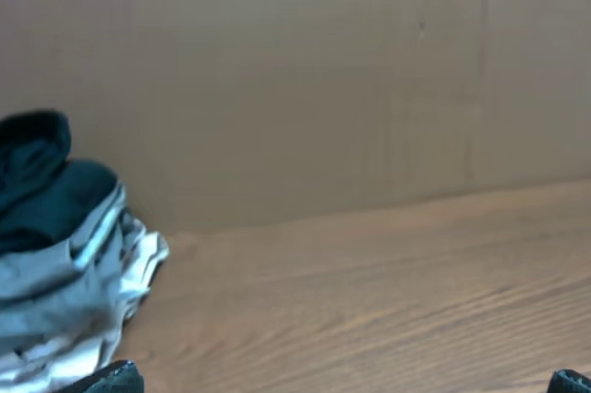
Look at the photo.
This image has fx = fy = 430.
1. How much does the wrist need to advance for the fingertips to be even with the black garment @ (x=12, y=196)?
Close to 28.6 centimeters.
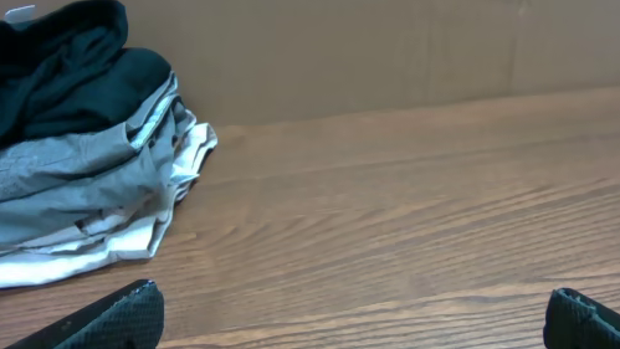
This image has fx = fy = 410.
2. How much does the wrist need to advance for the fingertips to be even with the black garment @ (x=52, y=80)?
Close to 30.6 centimeters.
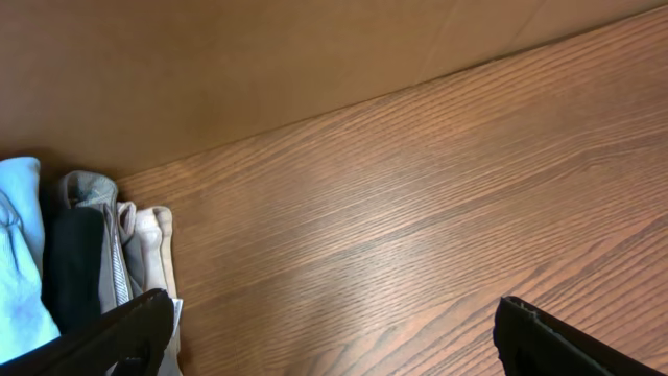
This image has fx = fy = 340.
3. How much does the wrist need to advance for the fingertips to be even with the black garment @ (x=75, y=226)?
Close to 15.3 centimeters.
